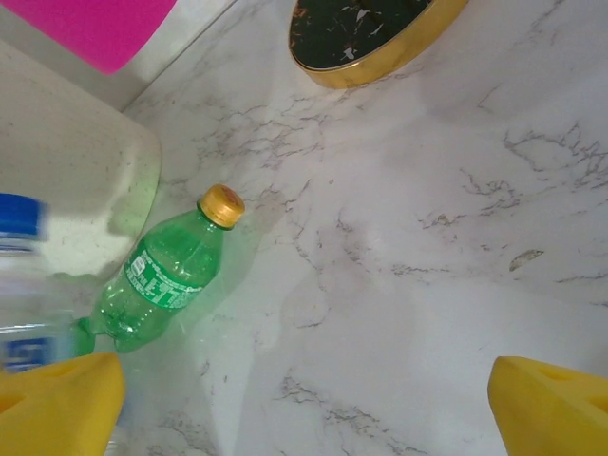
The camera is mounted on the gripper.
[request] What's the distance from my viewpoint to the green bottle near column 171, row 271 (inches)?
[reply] 10.1 in
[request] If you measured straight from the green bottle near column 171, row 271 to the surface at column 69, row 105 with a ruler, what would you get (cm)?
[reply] 24.8 cm
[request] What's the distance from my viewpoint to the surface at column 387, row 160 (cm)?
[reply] 22.4 cm
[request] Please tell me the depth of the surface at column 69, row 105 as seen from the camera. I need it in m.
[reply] 0.380 m
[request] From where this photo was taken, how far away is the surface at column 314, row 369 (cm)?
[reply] 21.2 cm
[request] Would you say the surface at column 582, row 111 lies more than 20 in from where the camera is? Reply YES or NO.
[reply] NO
